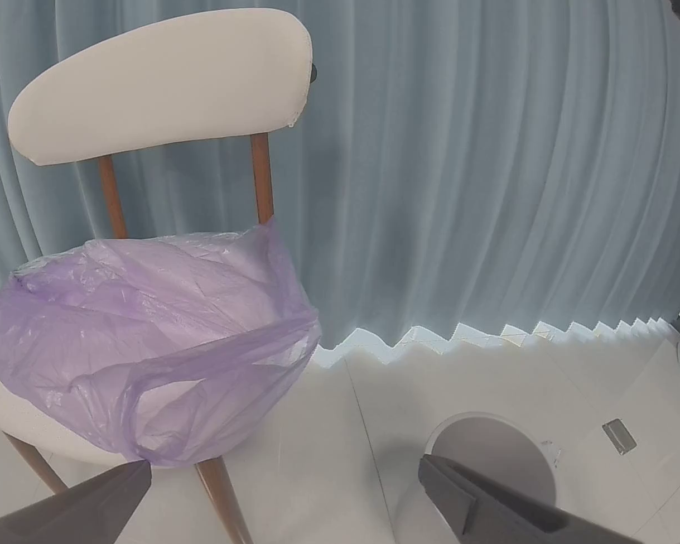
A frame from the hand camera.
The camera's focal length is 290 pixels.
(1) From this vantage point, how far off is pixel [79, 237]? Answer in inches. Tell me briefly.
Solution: 20.4in.
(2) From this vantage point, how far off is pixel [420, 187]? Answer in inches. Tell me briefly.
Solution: 26.0in.
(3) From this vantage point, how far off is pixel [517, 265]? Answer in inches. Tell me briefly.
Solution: 33.4in.
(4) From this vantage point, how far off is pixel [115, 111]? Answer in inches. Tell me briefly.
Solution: 12.7in.
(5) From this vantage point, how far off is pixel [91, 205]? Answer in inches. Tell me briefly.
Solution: 18.6in.
